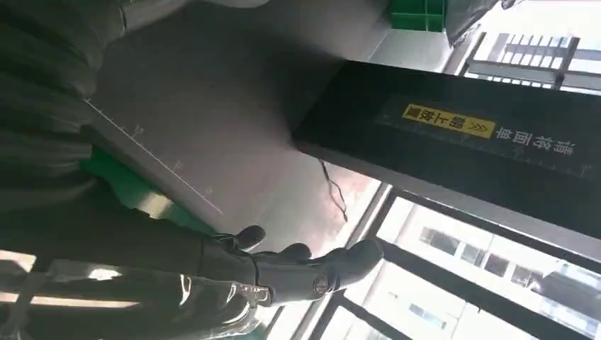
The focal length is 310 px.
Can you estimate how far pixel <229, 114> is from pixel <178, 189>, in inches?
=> ~3.4 inches
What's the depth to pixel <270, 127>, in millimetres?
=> ~363 millimetres
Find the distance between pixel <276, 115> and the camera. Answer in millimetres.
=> ~365 millimetres
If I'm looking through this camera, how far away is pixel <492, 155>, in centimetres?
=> ~29.0 centimetres
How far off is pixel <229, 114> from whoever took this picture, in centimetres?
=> ~30.3 centimetres
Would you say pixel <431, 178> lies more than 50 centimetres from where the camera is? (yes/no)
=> No
